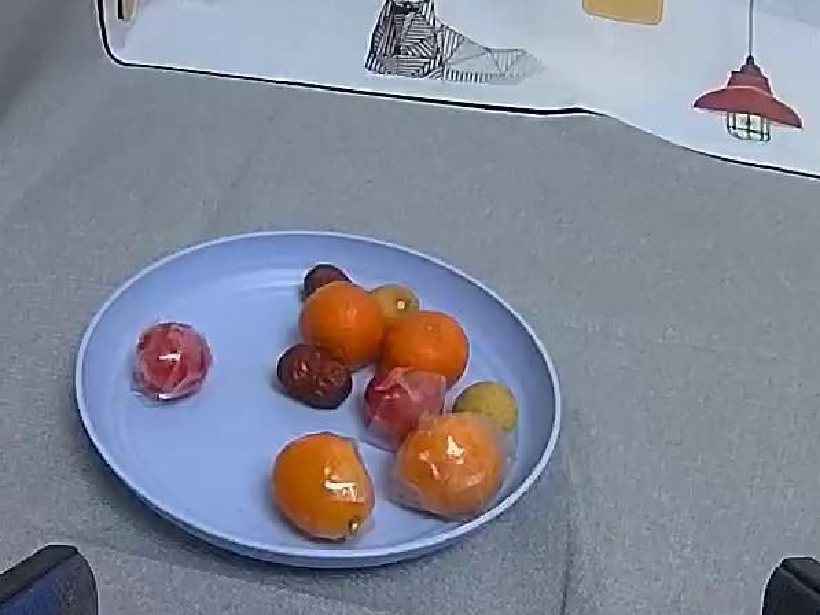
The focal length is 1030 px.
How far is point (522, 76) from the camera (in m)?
0.699
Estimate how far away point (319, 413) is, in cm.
42.9
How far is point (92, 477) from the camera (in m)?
0.388
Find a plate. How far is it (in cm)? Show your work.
Pixel: (201, 455)
Opposite edges: (73, 399), (559, 399)
Size in the image = 559 - 73 = 486 px
Real size: about 19.9 cm
Distance = focal length * real size / size in the image = 1030 * 19.9 / 486 = 42.2 cm
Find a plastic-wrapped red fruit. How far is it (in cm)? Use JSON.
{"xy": [169, 349], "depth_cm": 41.1}
